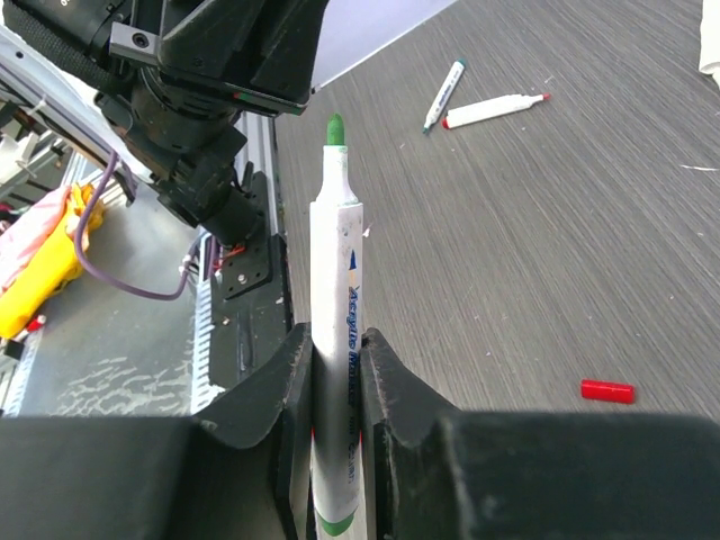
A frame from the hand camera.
(1) Which sits closer to the camera, point x=231, y=300 or point x=327, y=201, in this frame? Format: JSON
Solution: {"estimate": "point x=327, y=201"}
(2) For this photo, is point x=554, y=44 or point x=708, y=333 closer to the camera? Format: JSON
Solution: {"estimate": "point x=708, y=333"}
(3) what is distance of point x=117, y=351 to the camera
I need it in centimetres. Format: JSON
Solution: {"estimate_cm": 63.1}
(4) Tell me the distance from the camera to point x=360, y=129. I need it in centimetres. Format: JSON
Solution: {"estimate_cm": 62.7}
(5) Kindly provide the distance between point x=554, y=44 and point x=117, y=351. I need it in centimetres. Format: JSON
Solution: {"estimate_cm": 64.4}
(6) From the camera, how far is point x=414, y=45? I need it in centimetres. Format: JSON
Solution: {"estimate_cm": 66.7}
(7) Distance, point x=708, y=333 to point x=414, y=45? I need it in centimetres. Format: JSON
Solution: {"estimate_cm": 51.5}
